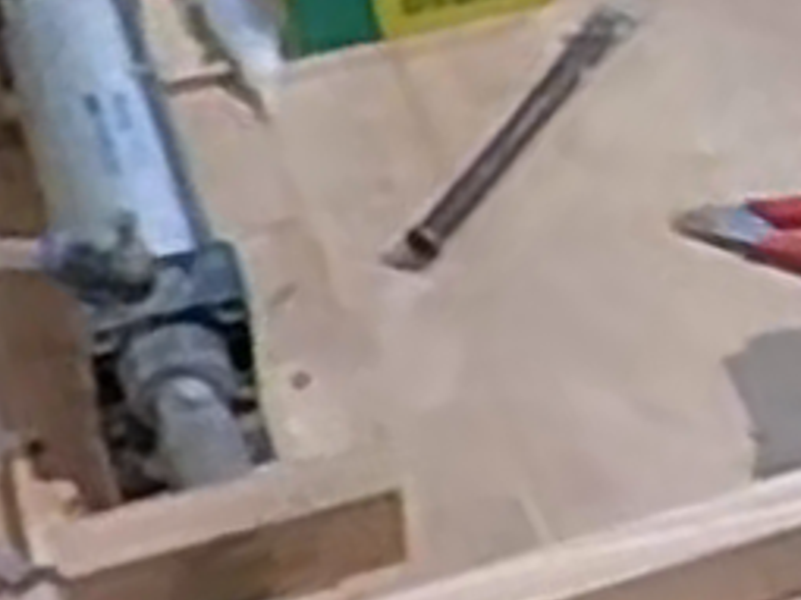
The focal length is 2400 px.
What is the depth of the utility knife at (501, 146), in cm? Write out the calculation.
Edges: (621, 9), (399, 267)
True span across the view ≈ 14.4 cm
Span in the image = √((621 − 399)² + (267 − 9)²) = 340 px
Distance from the camera = focal length × true span ÷ span in the image = 2400 × 14.4 ÷ 340 = 101.6 cm
